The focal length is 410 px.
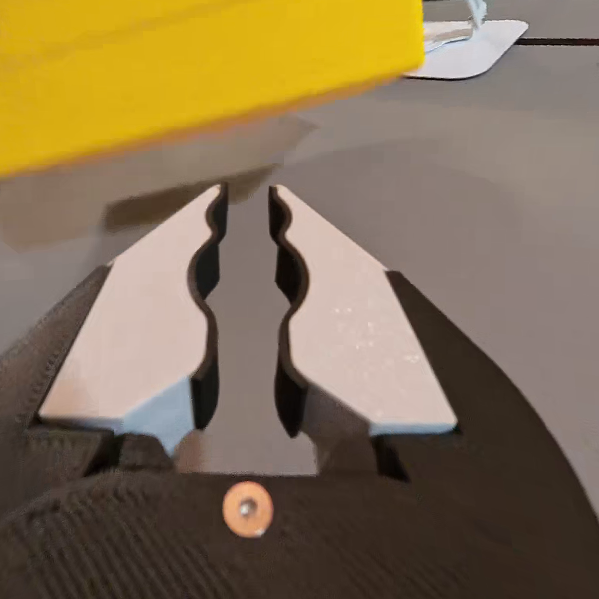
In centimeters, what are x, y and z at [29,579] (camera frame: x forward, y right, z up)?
(4.7, -2.9, -2.9)

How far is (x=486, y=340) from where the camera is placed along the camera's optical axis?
22.7cm

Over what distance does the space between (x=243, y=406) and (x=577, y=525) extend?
177 mm

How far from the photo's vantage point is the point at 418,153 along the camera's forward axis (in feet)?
1.13

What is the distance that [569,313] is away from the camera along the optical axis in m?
0.23

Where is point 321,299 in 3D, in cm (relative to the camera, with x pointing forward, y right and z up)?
(8.8, 0.4, 0.1)

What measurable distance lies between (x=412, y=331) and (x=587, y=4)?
628 mm

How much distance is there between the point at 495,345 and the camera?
22.5cm

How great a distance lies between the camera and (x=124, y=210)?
1.208ft

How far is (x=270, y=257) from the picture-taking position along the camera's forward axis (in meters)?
0.29

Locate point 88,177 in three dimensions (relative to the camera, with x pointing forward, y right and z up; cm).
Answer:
(42.9, -24.3, 14.0)

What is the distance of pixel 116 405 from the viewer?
0.218ft

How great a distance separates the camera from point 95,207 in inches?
15.07

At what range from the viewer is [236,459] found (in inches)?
8.22
